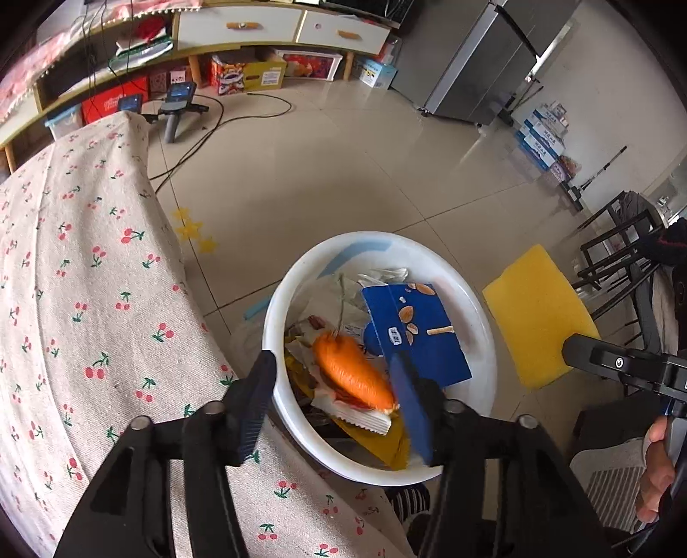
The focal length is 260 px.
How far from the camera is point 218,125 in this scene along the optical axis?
644 millimetres

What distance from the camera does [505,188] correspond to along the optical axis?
1112 millimetres

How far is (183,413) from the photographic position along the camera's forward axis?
0.347ft

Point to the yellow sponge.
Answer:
[537,322]

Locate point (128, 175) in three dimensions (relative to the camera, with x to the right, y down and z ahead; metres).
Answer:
(-0.168, -0.093, 0.150)

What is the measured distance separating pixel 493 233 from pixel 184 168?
1.033 m

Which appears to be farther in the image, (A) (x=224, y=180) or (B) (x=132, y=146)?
(A) (x=224, y=180)

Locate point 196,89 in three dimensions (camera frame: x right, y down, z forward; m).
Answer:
(-0.548, -0.791, 0.706)

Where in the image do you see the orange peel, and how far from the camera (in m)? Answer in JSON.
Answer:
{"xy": [352, 371], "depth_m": 0.146}

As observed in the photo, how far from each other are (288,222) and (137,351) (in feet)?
1.597

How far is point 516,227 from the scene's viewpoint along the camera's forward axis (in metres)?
0.958

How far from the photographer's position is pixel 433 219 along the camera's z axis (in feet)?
2.426

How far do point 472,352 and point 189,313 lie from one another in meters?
0.225

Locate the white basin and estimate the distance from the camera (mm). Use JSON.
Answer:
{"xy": [481, 326], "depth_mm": 206}

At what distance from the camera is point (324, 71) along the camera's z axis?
94.1cm

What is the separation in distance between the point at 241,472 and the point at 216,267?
16.90 inches

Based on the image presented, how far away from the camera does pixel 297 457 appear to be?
0.386 feet

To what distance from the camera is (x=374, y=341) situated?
17.6 cm

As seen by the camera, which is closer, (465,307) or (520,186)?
(465,307)

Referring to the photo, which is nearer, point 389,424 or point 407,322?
point 389,424
